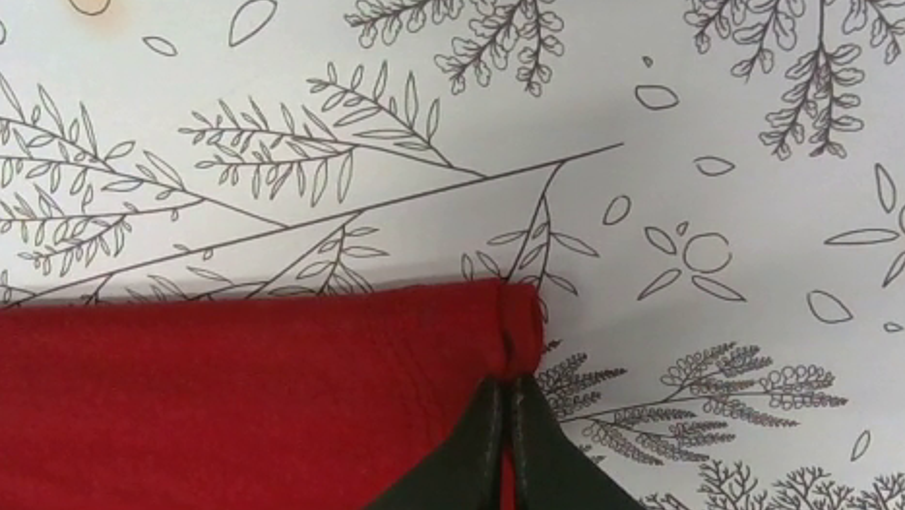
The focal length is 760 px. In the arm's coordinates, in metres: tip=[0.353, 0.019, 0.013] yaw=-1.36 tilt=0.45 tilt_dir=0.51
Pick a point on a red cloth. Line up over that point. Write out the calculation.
Red cloth: at (285, 406)
Spot straight below the gripper: (512, 379)
Gap right in the picture ~ -0.048 m
Gap up in the picture ~ -0.008 m
Picture right, in the arm's axes = (cos(yaw), sin(yaw)) = (cos(-1.36), sin(-1.36)) = (0.209, -0.978)
Picture up, in the arm's axes = (-sin(yaw), cos(yaw)) = (0.978, 0.209)
Move = gap right * picture right + gap up * picture up = -0.048 * (0.209, -0.978) + (-0.008) * (0.978, 0.209) = (-0.018, 0.045) m
New position = tip + move = (0.353, 0.019) + (-0.018, 0.045) = (0.335, 0.064) m
Distance to move = sqrt((-0.018)**2 + 0.045**2) = 0.048 m
Lined up already (within 0.02 m)? 0.048 >= 0.02, so no
